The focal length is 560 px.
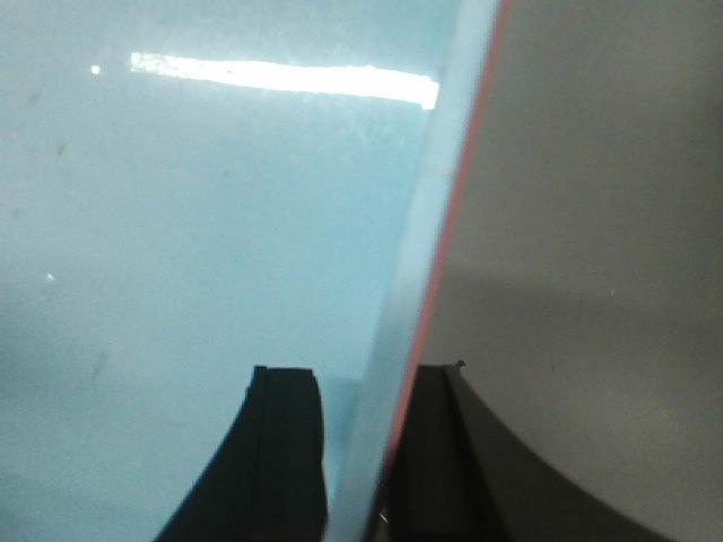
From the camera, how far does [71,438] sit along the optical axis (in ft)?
0.650

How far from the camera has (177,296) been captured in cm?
18.8

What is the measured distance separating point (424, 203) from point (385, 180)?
7.4cm

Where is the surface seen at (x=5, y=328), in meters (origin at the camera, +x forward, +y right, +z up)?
(0.198, -0.125, -0.027)

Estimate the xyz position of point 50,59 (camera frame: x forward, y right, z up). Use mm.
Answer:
(193, -107, 66)

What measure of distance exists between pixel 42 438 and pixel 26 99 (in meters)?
0.120

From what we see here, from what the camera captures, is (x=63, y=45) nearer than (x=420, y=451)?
No

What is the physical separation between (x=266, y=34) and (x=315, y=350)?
0.101 m

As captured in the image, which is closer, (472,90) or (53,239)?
(472,90)

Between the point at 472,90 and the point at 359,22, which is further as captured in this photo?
the point at 359,22

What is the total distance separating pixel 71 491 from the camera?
7.69 inches

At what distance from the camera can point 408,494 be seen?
7.9 cm

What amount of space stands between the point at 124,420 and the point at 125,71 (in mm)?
118

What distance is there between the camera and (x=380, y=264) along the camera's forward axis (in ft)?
0.595

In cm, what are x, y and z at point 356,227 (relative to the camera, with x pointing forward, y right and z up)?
(18.1, -0.1, 0.8)

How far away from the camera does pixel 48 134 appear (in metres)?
0.194

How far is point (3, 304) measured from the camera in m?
0.195

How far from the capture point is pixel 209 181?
185 mm

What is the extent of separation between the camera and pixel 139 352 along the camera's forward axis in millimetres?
191

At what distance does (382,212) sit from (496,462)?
110mm

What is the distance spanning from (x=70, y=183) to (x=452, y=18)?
0.138 m
